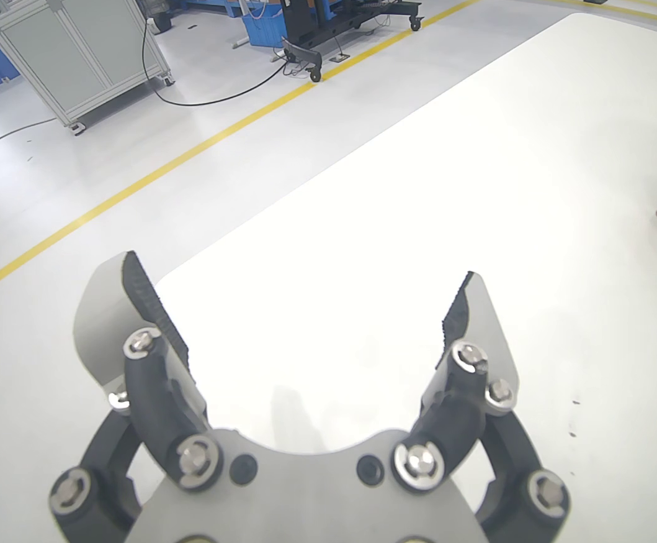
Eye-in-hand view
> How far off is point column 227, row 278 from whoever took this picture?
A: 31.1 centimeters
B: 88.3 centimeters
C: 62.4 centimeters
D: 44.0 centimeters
A
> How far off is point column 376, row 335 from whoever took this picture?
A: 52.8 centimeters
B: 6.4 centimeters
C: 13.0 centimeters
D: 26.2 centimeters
D
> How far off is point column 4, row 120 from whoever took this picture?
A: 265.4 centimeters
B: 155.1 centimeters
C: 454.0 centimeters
A
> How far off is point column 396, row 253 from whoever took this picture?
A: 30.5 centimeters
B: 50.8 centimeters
A
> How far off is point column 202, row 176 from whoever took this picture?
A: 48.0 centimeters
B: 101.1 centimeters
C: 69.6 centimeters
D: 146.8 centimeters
D
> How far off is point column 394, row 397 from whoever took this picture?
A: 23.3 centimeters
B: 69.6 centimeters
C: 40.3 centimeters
A
